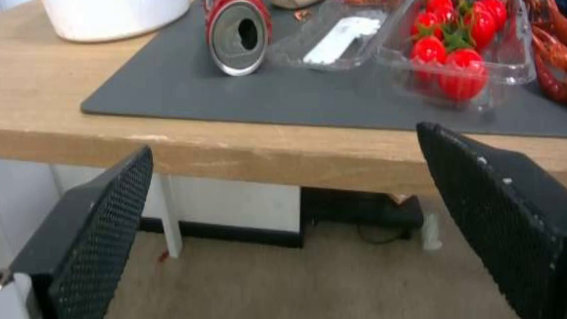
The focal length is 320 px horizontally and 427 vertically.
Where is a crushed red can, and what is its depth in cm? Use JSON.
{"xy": [237, 16], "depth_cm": 28.1}
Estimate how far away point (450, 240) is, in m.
1.14
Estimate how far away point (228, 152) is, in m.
0.22
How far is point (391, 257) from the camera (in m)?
1.10
